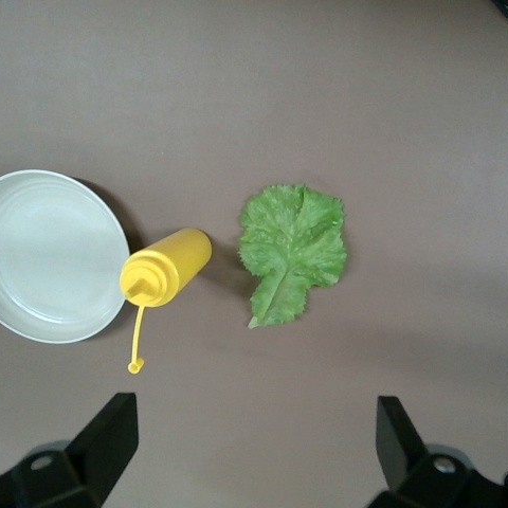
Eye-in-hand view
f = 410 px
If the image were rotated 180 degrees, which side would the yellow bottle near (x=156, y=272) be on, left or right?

Right

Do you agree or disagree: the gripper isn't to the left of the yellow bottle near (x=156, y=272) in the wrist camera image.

Agree

